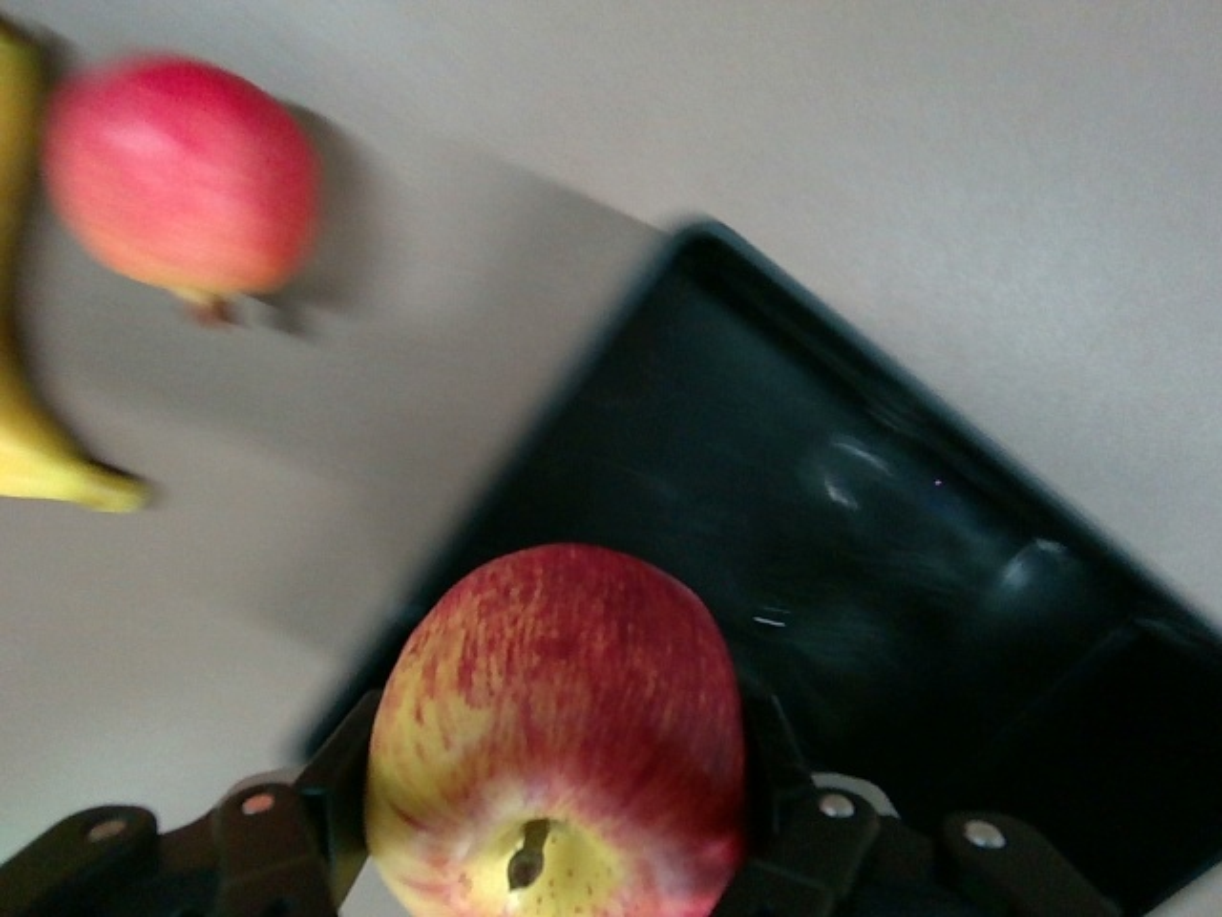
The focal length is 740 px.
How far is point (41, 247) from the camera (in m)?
0.30
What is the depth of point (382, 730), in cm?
12.6
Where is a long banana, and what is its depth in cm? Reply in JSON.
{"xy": [44, 467], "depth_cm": 31.0}
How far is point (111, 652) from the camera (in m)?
0.38
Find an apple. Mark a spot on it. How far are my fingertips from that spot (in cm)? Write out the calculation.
Where the fingertips would meet: at (570, 746), depth ≈ 16.4 cm
Apple: at (558, 749), depth ≈ 11.0 cm
Ahead = object depth − fingertip depth = 11.0 − 16.4 = -5.4 cm
Right of the fingertips ≈ 0.2 cm
Down from the fingertips ≈ -2.0 cm
Straight-line distance = √(ahead² + right² + down²) = √((-5.4)² + 0.2² + (-2.0)²) = 5.8 cm
